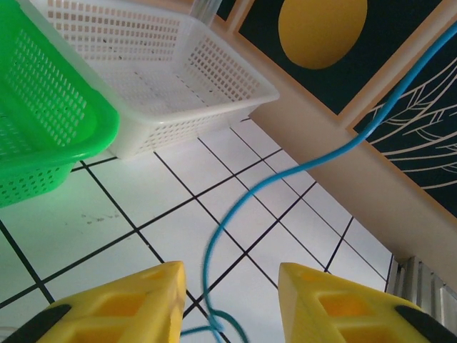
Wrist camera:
* **gripper lateral delta to the green basket located at <43, 121> (centimeters; positive means left):** 21
* **remaining stroke from fingertips to the green basket located at <43, 121> (centimeters):** 24
